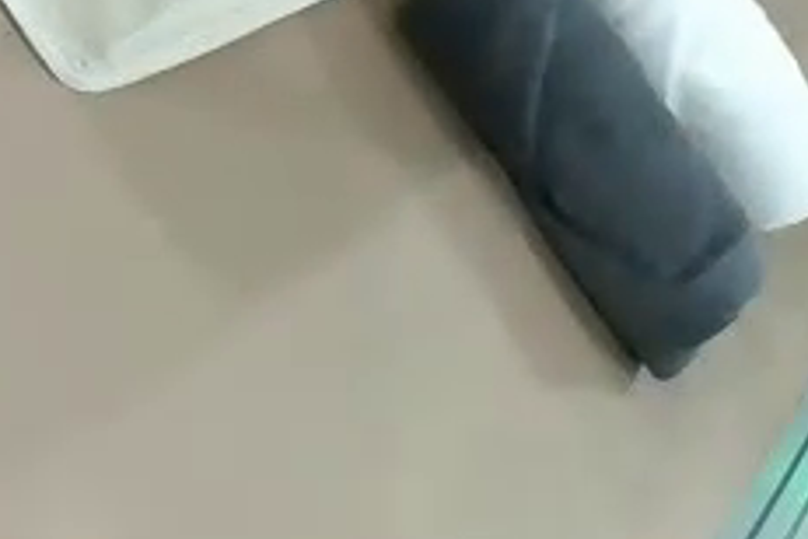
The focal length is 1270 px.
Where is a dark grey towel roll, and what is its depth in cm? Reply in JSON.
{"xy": [638, 218], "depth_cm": 55.7}
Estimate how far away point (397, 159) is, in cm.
54.7
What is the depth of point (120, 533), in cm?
38.9
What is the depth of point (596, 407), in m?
0.568
